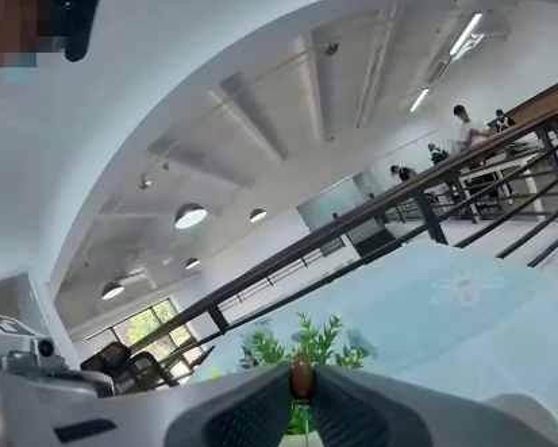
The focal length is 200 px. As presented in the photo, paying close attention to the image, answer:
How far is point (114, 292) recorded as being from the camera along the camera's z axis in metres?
3.656

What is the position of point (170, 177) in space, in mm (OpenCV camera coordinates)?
(-2191, -975, 4008)

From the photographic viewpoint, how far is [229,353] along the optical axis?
26.47 inches

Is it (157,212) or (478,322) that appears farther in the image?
(157,212)

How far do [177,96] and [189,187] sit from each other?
379.6 cm

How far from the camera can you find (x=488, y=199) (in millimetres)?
2152

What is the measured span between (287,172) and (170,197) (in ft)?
10.803

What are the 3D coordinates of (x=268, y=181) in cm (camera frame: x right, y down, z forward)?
(-33.4, -127.4, 626.5)

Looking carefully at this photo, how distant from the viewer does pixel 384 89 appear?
4493mm

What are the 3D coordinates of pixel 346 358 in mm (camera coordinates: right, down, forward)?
(68, 137, 172)

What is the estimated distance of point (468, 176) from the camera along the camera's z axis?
1941mm

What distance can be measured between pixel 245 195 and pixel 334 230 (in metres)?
5.628

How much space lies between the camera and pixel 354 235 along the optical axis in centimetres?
561.5

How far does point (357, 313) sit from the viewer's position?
0.459 meters

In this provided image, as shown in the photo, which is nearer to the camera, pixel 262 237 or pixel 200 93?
pixel 200 93

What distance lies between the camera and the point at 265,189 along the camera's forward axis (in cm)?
628.6

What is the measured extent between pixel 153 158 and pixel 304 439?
3.728 meters

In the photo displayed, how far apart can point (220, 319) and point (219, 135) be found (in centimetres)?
367.6

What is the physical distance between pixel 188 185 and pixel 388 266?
4.791 meters

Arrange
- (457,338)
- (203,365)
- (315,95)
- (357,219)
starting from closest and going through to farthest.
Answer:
(457,338)
(203,365)
(357,219)
(315,95)

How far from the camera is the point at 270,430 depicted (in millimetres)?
66

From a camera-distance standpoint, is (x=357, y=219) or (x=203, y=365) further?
(x=357, y=219)

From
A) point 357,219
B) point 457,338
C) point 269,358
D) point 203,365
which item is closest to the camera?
point 269,358
